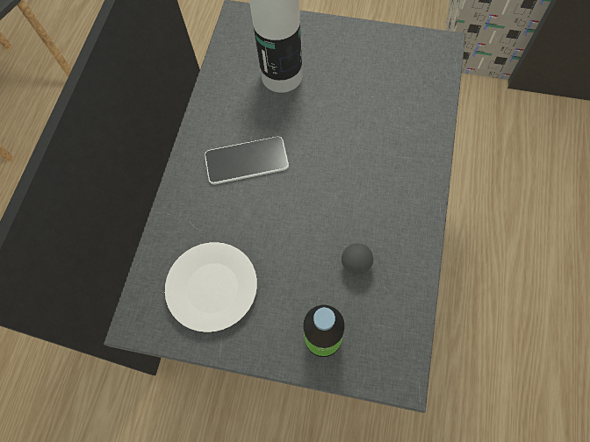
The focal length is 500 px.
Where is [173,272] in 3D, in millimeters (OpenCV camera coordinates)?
(-217, 92, 902)

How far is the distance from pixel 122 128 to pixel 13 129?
1115 mm

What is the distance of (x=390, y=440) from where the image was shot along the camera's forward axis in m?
1.453

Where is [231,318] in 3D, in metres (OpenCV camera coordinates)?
(-0.110, 0.169, 0.867)

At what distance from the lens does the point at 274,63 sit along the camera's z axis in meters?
0.980

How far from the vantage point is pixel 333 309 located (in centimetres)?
75.1

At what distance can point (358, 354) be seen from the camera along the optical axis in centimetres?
84.9

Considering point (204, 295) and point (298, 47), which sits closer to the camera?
point (204, 295)

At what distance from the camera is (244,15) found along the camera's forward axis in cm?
114.9

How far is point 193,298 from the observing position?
0.895 m

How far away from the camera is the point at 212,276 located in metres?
0.909

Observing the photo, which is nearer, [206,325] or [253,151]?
[206,325]

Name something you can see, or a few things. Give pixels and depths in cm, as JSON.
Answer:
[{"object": "plate", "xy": [211, 287], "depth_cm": 90.2}, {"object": "bottle", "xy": [323, 330], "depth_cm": 70.7}, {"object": "ball", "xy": [357, 259], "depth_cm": 85.6}, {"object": "phone", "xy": [246, 160], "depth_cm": 99.3}]

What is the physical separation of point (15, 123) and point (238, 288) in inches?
59.02

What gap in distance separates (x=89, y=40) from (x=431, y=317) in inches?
31.00

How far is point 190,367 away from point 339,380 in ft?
2.777

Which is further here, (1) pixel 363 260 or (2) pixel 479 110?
(2) pixel 479 110

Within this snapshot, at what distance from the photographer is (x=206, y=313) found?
883 mm
